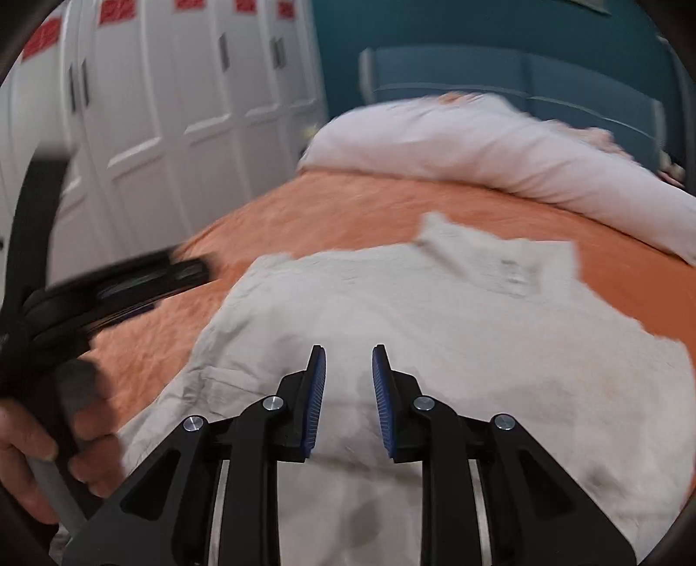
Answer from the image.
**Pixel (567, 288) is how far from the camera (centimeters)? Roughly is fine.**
23

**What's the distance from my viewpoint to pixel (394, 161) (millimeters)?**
719

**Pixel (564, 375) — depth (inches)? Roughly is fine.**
6

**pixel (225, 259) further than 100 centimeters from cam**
No.

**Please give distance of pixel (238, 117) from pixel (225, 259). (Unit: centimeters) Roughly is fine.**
115

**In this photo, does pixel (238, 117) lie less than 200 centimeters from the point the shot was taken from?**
Yes.

